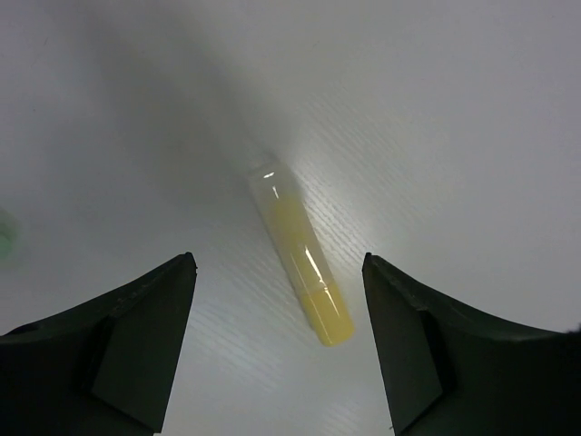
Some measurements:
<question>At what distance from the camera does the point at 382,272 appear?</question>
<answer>12.1 cm</answer>
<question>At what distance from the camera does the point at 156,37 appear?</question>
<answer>17.7 cm</answer>
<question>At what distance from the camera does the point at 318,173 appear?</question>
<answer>21.1 cm</answer>
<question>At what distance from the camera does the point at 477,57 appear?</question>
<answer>21.2 cm</answer>
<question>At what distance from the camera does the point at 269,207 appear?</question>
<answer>20.8 cm</answer>
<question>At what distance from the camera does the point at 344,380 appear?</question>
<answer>25.3 cm</answer>
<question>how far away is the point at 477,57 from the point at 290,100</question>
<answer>11.8 cm</answer>
